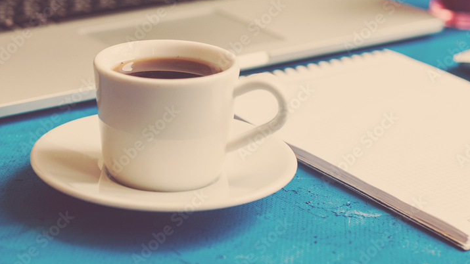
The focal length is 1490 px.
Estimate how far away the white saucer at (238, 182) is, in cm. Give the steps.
Endpoints: (30, 152), (290, 181)
Physical span ≈ 10.9 cm
Span in the image = √((290 − 30)² + (181 − 152)²) = 262 px
Distance = focal length × physical span / span in the image = 1490 × 10.9 / 262 = 62.0 cm
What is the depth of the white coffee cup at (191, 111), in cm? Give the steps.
Endpoints: (97, 112), (288, 112)
Physical span ≈ 7.8 cm
Span in the image = 288 − 97 = 191 px
Distance = focal length × physical span / span in the image = 1490 × 7.8 / 191 = 60.8 cm
